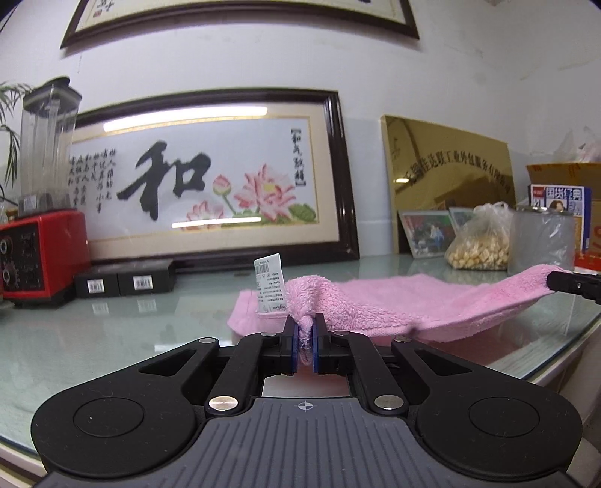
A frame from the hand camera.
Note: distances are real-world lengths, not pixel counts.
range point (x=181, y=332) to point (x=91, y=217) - 0.471 meters.
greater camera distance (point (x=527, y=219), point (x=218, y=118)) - Point (x=218, y=118).
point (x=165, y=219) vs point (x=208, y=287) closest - Point (x=208, y=287).
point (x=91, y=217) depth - 0.526 meters.
